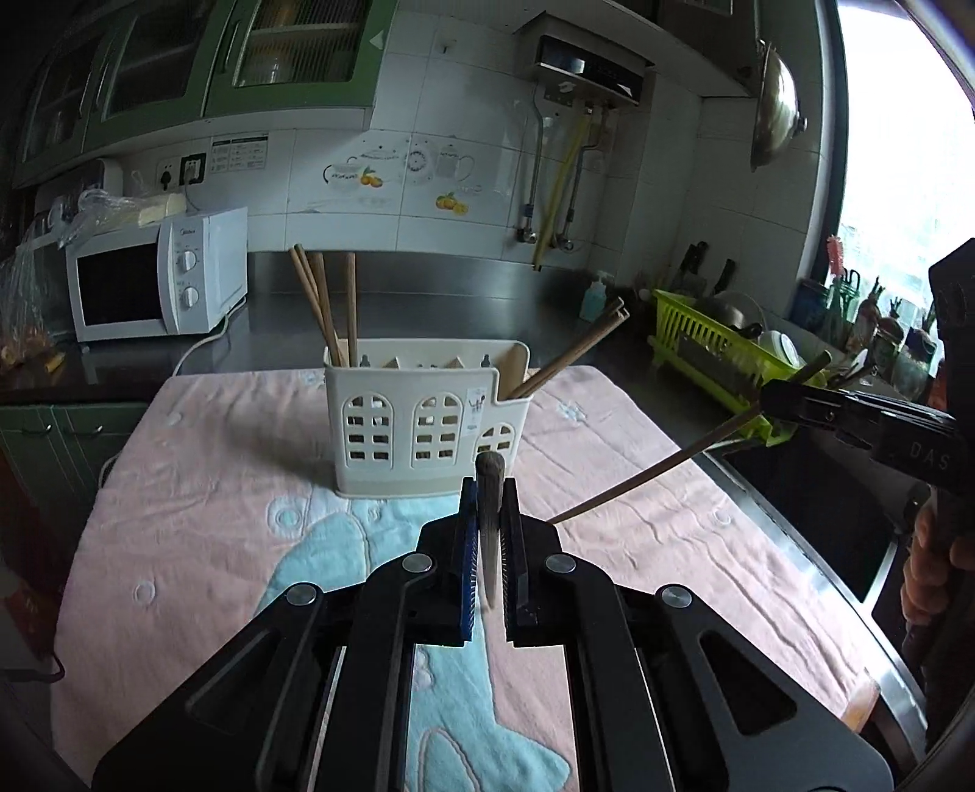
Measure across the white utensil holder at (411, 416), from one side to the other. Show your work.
Actual size ~ 15.7 cm
Edges: (427, 339), (427, 495)
Apparent size = 495 - 339 = 156 px
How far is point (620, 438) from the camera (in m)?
0.527
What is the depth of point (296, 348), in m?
0.636
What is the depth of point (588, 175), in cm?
105.6
